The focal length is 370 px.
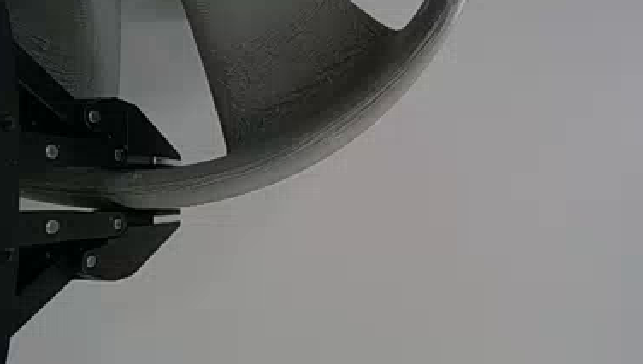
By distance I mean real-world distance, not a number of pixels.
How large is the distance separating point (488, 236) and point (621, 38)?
0.617 ft

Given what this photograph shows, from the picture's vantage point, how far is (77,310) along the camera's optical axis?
26.6 cm

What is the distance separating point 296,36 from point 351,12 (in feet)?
0.08

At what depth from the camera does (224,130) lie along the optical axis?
0.15m

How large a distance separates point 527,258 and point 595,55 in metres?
0.17

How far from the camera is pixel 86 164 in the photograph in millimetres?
109

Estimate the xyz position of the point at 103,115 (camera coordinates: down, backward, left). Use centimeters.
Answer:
(-2.1, -11.9, 6.9)

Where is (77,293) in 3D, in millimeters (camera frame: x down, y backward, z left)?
(80, -265, 176)

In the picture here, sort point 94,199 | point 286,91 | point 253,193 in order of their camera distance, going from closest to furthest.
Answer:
point 94,199, point 286,91, point 253,193

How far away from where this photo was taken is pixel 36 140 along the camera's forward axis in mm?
95

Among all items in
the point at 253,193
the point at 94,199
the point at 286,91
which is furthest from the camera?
the point at 253,193

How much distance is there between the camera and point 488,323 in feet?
0.93

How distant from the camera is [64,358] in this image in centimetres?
26.6

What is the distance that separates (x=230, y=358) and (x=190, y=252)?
0.09 metres

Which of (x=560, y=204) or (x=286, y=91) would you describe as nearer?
(x=286, y=91)

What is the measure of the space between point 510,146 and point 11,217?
0.29 metres

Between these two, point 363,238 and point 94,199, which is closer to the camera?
point 94,199

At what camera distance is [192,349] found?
27.1cm

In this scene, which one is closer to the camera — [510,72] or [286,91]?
[286,91]

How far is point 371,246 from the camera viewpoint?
0.908 ft

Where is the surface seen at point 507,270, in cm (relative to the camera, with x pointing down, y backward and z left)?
(7.0, -28.3, -14.5)

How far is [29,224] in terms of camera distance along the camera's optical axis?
0.287 ft

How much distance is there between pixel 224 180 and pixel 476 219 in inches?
8.64
